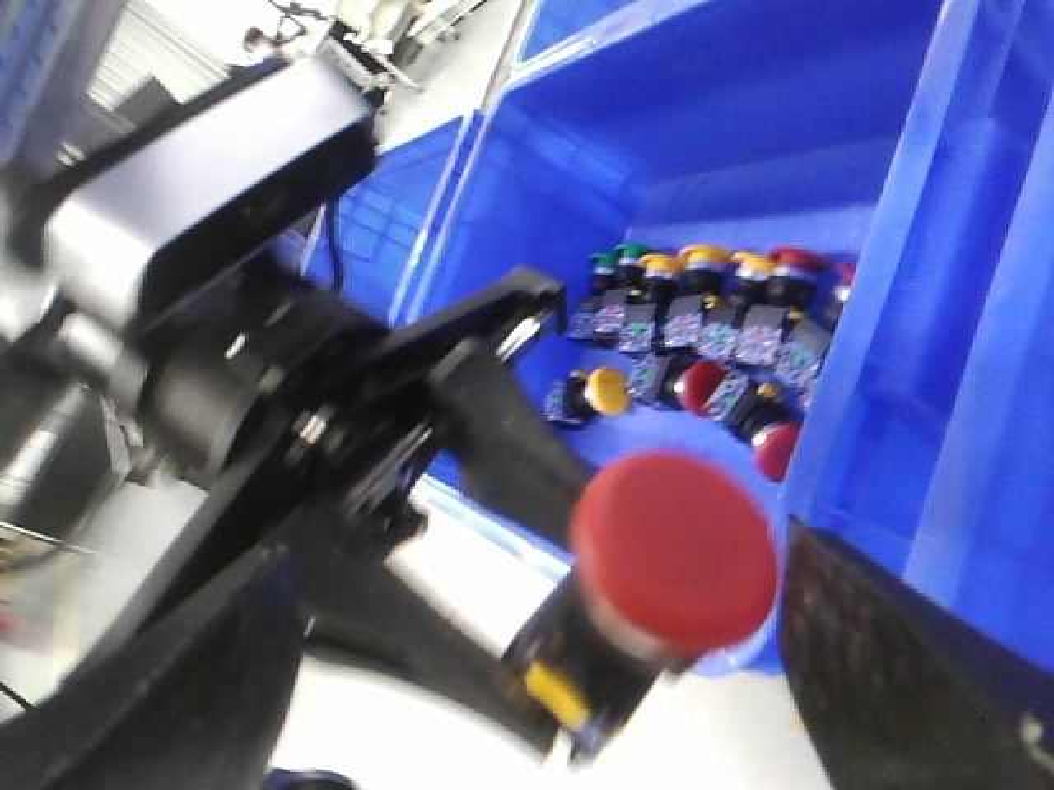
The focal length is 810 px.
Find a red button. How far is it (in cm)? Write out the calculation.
Location: (671, 543)
Edge pixels: (587, 490), (768, 610)
Apparent size = √((768 − 587)² + (610 − 490)²) = 217 px
True size ≈ 3.6 cm
Distance from the camera = focal length × true size ÷ apparent size = 810 × 3.6 ÷ 217 = 13.4 cm
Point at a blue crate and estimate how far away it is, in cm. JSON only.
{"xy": [389, 214], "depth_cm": 106.3}
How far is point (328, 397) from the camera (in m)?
0.20
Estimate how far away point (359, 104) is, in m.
0.19
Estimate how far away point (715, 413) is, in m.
0.51
